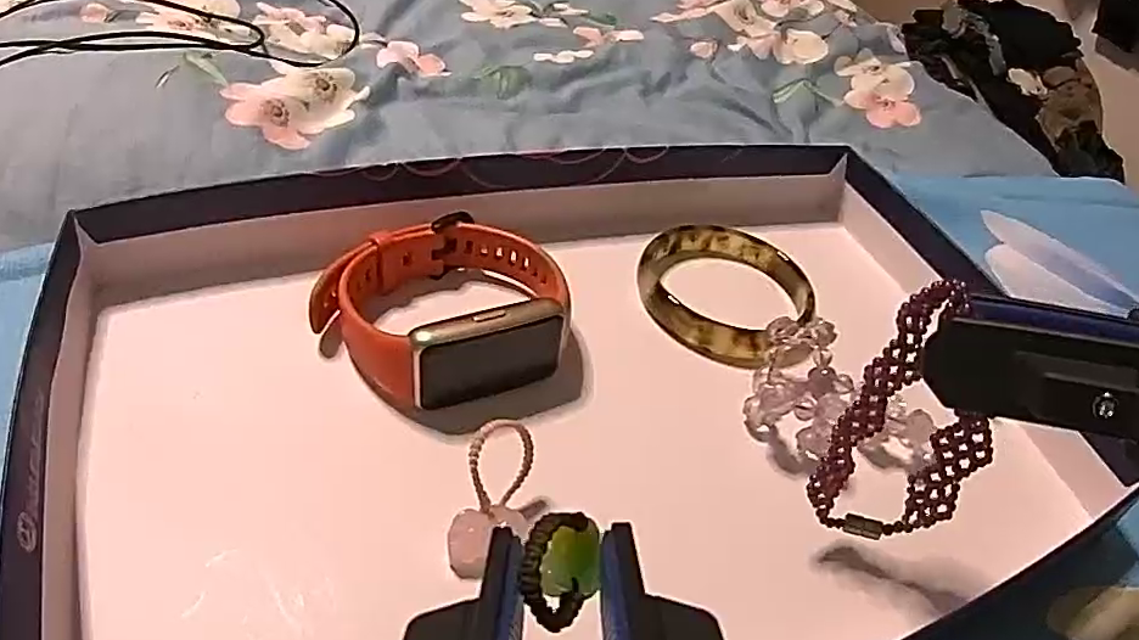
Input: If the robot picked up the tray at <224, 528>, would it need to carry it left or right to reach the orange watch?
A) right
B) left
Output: A
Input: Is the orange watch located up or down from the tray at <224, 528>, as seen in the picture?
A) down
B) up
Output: B
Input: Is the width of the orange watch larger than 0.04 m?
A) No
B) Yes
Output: B
